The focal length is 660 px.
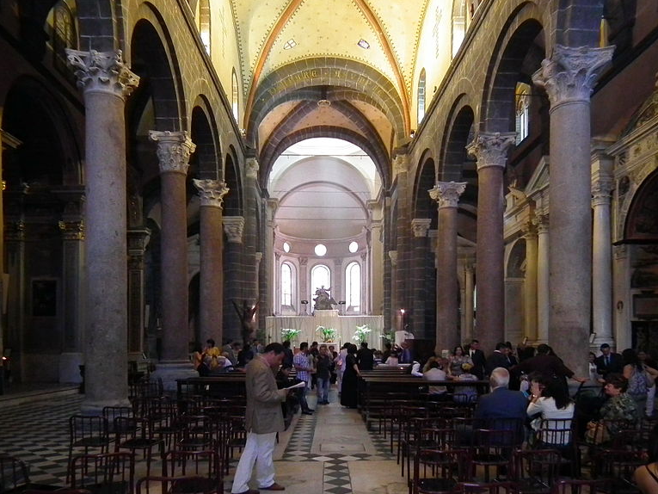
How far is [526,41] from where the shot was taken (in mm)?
12486

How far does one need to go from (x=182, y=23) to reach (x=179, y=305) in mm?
5952

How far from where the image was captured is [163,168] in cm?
1396

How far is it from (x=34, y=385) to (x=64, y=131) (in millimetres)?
6068

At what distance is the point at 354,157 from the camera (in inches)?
1750

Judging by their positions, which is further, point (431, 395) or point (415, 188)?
point (415, 188)

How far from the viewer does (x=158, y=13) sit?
12140 millimetres

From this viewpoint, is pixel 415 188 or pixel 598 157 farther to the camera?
pixel 415 188

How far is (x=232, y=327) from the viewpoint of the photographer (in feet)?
77.5

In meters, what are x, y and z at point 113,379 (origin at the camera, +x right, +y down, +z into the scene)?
(-3.01, 1.84, 9.26)

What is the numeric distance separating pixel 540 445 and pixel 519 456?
3.72 feet

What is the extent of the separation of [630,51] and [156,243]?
19526 millimetres

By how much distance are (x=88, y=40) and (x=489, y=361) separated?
8.02m

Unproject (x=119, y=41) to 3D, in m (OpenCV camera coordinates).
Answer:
(-3.11, -3.04, 9.85)

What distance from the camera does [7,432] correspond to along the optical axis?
32.7ft

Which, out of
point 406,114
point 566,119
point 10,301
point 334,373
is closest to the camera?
point 566,119

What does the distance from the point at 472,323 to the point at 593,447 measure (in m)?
22.6

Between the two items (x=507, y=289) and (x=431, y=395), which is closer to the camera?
(x=431, y=395)

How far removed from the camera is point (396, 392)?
12.4 metres

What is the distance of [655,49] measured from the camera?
12620mm

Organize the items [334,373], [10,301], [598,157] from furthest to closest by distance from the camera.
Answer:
[334,373] > [10,301] > [598,157]

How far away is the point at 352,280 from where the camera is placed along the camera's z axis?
169 ft

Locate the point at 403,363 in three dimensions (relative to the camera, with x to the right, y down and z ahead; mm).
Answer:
(2176, 3389, 19316)
